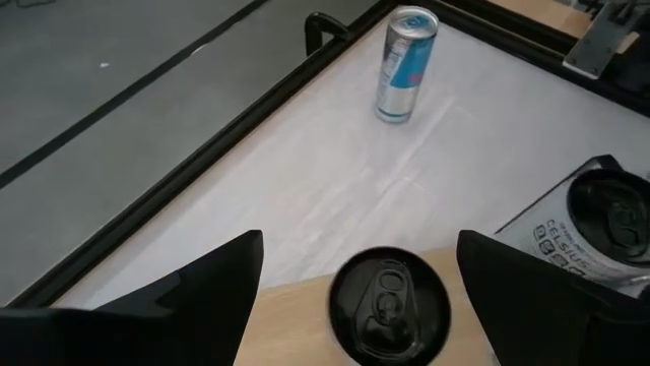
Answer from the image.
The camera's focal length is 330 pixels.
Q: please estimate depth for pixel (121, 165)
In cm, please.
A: ~136.6 cm.
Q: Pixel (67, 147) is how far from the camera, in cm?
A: ~141.3 cm.
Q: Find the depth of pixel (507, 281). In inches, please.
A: ~3.2 in.
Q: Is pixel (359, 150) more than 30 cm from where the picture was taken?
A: Yes.
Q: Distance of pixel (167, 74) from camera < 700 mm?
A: No.
